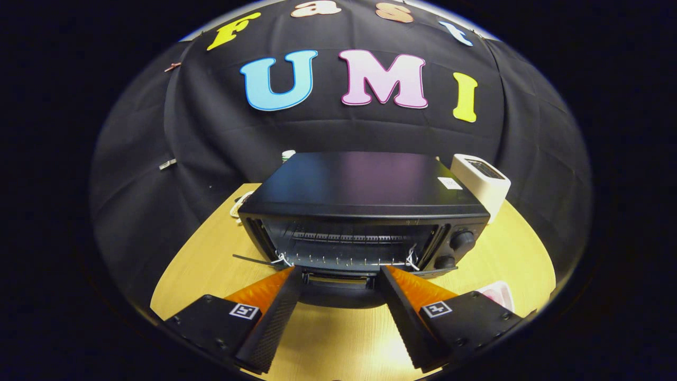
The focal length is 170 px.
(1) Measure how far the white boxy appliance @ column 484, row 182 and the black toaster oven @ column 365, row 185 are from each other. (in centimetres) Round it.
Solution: My estimate is 33 centimetres.
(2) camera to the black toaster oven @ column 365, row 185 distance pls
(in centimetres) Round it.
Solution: Looks like 22 centimetres.
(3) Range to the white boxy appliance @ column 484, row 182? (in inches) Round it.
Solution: Maybe 13 inches.
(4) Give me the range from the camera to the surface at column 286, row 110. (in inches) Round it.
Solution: The depth is 23 inches.
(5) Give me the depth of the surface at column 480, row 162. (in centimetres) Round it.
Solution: I'd estimate 39 centimetres.
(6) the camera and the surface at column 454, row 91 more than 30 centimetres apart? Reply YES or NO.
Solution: YES.
